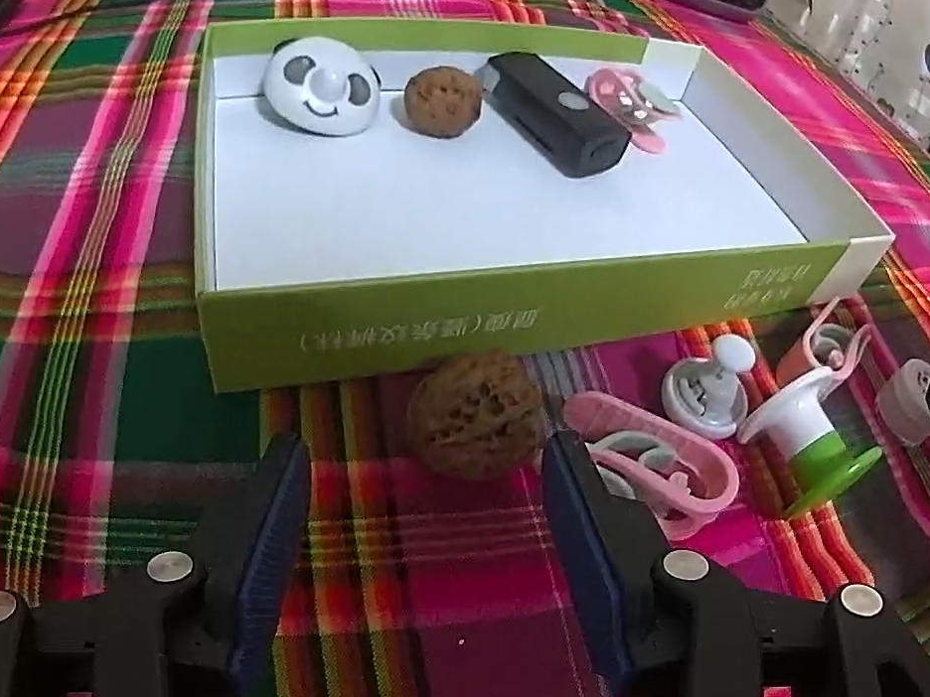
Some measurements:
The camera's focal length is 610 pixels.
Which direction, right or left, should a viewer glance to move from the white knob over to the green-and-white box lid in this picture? Left.
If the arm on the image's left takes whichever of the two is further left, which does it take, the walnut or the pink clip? The walnut.
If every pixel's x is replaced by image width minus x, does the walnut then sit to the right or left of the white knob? Right.
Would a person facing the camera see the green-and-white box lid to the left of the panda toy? Yes.
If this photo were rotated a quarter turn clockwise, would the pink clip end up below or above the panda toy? Below.
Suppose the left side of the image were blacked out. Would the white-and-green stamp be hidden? No.
